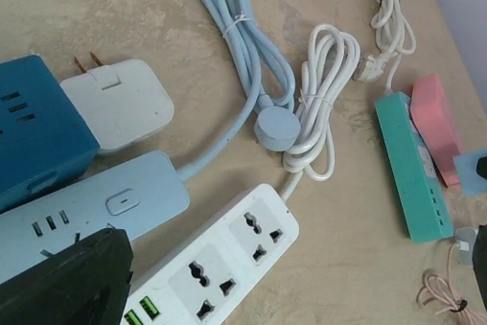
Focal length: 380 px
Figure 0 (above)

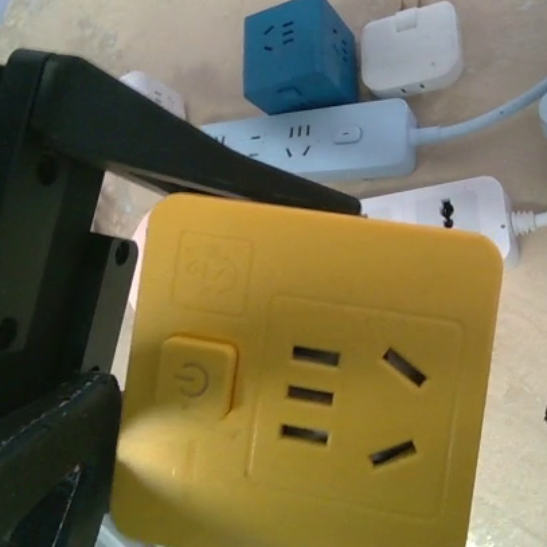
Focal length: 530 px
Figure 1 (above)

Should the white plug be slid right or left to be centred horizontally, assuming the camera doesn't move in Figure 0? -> Right
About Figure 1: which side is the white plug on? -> Right
